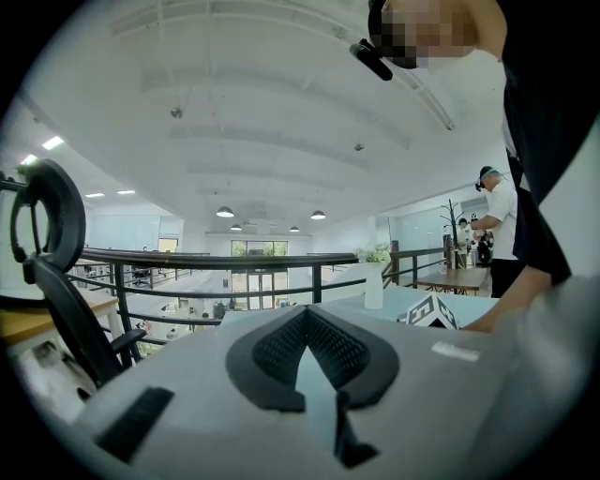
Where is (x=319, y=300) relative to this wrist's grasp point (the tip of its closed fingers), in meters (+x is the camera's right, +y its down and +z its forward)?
(0.099, 0.409, 0.869)

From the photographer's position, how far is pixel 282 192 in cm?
544.0

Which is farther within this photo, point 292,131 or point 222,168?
point 222,168

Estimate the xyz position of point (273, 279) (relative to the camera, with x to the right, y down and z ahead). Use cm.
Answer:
(-173.1, 236.0, 755.2)

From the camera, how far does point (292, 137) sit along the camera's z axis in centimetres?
295.0

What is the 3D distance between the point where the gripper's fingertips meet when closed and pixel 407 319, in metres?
0.206

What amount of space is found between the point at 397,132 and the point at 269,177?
12.664ft

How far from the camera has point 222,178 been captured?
162.10 inches

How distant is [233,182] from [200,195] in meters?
1.627

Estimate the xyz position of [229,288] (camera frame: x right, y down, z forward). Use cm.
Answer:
(-395.1, 267.9, 667.7)

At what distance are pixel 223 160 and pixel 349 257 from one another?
4.255 meters

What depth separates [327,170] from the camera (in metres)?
4.239

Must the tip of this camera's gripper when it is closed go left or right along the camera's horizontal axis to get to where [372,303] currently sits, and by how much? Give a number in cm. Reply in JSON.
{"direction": "right", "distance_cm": 33.2}

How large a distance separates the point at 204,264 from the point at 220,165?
4.181 meters

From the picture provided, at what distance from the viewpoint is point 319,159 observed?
3.752m

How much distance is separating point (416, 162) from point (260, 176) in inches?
176.81

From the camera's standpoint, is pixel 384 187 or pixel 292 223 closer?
pixel 384 187

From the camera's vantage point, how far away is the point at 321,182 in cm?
495.4

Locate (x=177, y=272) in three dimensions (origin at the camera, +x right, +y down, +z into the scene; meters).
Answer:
(-4.302, 1.190, 3.778)

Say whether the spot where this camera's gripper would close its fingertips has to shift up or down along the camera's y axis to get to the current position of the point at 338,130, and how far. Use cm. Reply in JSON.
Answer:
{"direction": "up", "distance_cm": 247.3}

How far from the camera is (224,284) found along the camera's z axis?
259.80 inches

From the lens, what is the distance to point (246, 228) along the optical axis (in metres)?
6.402

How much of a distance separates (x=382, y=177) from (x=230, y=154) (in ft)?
14.217

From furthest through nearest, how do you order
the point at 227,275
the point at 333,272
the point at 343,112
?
1. the point at 227,275
2. the point at 333,272
3. the point at 343,112

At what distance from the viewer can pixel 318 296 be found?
98.1 centimetres

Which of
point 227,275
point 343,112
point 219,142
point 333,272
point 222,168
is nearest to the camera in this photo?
point 343,112

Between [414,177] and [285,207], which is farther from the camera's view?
[285,207]
